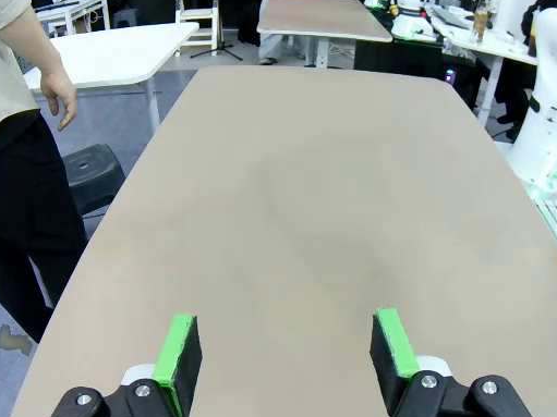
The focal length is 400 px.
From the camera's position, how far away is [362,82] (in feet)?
2.716

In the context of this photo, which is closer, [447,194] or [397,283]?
[397,283]

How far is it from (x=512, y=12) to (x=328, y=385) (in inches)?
136.05

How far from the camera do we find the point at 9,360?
1.175m

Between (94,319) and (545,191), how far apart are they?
2.892 ft

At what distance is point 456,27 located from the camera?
6.015ft

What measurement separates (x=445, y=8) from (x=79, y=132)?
2716mm

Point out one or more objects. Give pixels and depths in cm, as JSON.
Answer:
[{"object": "bare tabletop", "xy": [309, 191], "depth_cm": 51.5}]

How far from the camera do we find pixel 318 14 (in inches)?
74.49

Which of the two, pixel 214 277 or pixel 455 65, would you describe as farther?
pixel 455 65

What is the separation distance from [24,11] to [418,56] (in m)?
1.744

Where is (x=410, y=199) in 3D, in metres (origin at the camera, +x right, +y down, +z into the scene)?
(0.174, -0.012, 0.505)

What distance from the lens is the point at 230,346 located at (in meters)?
0.335

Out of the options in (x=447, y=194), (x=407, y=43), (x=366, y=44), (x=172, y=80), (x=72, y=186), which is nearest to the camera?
(x=447, y=194)

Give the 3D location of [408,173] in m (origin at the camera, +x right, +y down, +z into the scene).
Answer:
(0.188, -0.051, 0.552)

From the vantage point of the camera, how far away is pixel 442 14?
6.545ft

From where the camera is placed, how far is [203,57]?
3.524m

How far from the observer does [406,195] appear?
0.513 metres
